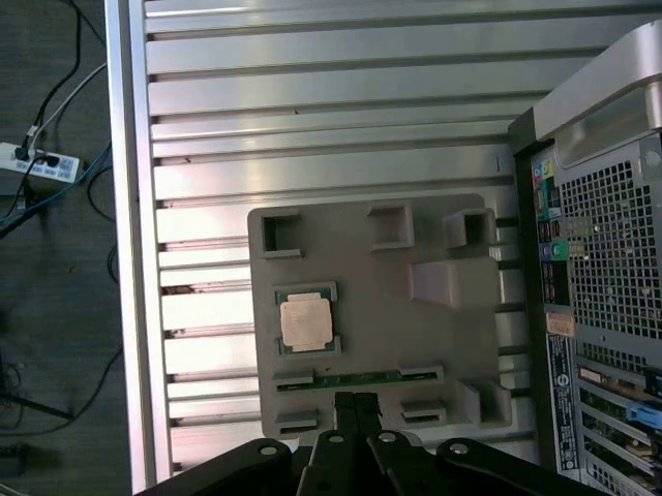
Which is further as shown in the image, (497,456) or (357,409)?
(357,409)

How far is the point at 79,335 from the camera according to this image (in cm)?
118.2

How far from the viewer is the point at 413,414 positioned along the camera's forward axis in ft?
1.136

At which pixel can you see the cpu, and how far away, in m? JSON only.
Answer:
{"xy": [308, 318], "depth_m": 0.353}

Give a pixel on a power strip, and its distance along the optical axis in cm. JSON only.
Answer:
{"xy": [36, 159], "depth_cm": 112.9}

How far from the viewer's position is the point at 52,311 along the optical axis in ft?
3.881

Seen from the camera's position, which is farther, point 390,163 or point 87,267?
point 87,267

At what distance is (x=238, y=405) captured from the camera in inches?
14.59

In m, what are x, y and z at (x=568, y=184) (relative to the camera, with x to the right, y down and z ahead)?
(0.187, -0.054, 0.318)

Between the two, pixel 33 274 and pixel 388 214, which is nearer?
pixel 388 214

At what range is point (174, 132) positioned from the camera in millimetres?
379

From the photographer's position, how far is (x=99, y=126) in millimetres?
1215

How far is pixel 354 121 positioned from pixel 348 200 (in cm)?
7.6

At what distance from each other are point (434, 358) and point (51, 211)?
49.02 inches

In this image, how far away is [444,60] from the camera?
0.388 metres

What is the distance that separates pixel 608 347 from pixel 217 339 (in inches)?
12.18

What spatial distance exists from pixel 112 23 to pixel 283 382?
14.45 inches

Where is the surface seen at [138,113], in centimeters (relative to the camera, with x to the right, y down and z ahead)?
(-17.7, -13.1, 37.8)

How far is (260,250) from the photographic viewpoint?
0.331 m
